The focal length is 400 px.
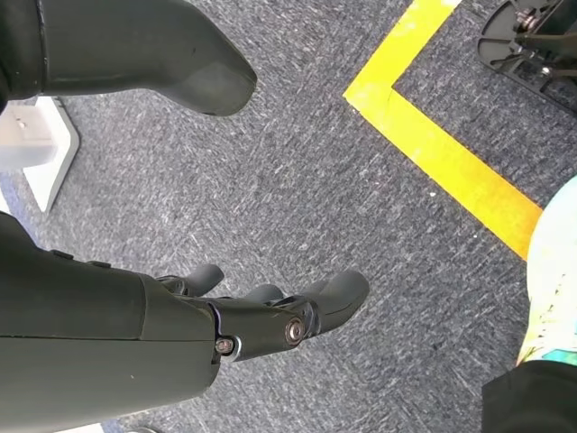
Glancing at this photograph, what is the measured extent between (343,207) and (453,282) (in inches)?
9.18

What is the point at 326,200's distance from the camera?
0.799m

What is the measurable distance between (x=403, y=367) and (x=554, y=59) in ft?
1.705

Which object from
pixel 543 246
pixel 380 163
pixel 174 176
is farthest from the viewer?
pixel 174 176

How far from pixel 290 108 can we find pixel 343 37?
0.168m

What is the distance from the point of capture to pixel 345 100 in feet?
2.545

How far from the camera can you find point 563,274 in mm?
478

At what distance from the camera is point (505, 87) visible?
630mm

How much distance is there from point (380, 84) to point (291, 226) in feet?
1.058

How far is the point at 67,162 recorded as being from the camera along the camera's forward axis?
1.275 meters

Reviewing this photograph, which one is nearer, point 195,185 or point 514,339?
point 514,339

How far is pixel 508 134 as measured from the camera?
0.628 m

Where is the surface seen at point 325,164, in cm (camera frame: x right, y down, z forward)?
(7.0, -10.2, 80.0)

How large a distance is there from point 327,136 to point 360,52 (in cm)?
16.4

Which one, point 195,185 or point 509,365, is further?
point 195,185

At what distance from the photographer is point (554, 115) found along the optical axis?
1.951ft

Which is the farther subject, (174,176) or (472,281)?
(174,176)

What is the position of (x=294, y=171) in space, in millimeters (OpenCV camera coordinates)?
(11, -92, 837)

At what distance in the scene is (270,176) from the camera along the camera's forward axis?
87.1cm

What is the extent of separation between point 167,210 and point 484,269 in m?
0.749

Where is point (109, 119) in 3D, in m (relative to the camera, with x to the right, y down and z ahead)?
(-0.544, -0.295, 1.188)

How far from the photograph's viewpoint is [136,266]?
112.6 cm

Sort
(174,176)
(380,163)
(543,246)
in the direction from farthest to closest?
(174,176), (380,163), (543,246)
